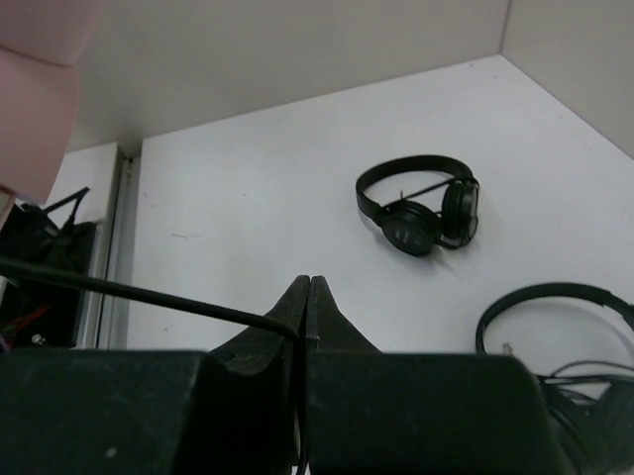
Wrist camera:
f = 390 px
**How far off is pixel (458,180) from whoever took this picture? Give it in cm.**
45.4 cm from the camera.

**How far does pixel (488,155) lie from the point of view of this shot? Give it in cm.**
Depth: 56.7 cm.

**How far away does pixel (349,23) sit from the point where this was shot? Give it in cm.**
Roughly 64.3 cm from the viewpoint.

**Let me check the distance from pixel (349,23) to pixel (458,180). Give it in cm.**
The distance is about 36.5 cm.

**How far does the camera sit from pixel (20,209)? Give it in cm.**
Approximately 39.8 cm.

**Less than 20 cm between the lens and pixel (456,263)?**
Nope.

